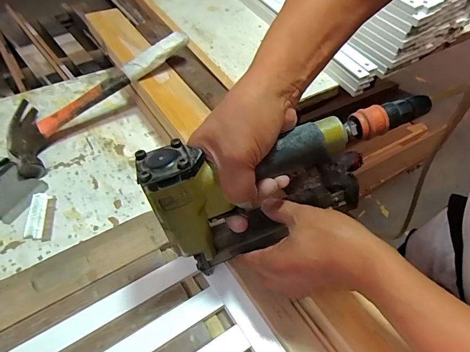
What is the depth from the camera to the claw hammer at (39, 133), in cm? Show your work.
Edge pixels: (19, 175), (178, 31)
Physical size across the view: about 31.7 cm
Size in the image = sqrt((178 - 19)^2 + (175 - 31)^2) = 215 px
Focal length: about 350 px
Distance = focal length * physical size / size in the image = 350 * 31.7 / 215 = 51.6 cm
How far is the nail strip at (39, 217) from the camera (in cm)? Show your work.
Edge pixels: (44, 193), (36, 240)
Physical size across the view: about 6.0 cm
Size in the image = sqrt((44 - 36)^2 + (240 - 193)^2) = 48 px
Distance = focal length * physical size / size in the image = 350 * 6.0 / 48 = 43.8 cm
